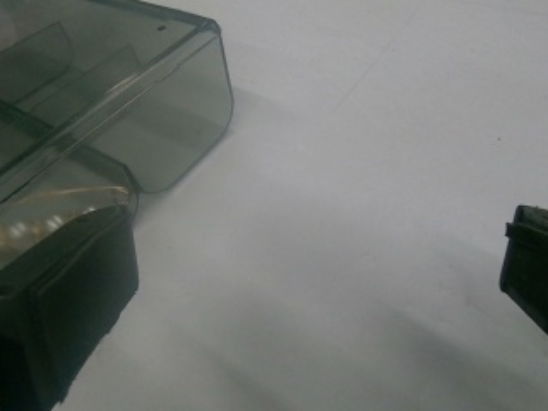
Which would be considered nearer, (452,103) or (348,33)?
(452,103)

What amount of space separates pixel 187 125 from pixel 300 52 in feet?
0.312

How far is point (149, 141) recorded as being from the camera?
14.0 cm

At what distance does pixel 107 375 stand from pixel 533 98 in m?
0.206

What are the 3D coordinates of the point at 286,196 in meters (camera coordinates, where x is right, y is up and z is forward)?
(0.005, 0.004, 0.147)

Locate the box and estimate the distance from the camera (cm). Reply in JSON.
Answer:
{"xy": [98, 112], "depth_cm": 12.0}

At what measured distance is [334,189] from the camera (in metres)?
0.147

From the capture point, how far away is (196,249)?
0.136 m

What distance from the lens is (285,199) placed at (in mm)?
146

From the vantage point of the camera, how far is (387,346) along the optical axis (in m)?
0.107

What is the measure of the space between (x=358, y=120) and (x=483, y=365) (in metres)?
0.111

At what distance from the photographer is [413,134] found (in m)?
0.162

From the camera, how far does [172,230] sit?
142mm

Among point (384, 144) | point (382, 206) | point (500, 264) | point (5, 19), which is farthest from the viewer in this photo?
point (5, 19)

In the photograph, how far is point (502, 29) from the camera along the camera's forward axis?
0.681 ft

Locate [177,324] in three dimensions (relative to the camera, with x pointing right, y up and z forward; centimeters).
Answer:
(-3.0, -3.8, 11.8)

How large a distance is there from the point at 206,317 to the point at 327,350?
39 mm

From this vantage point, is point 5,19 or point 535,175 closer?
point 535,175
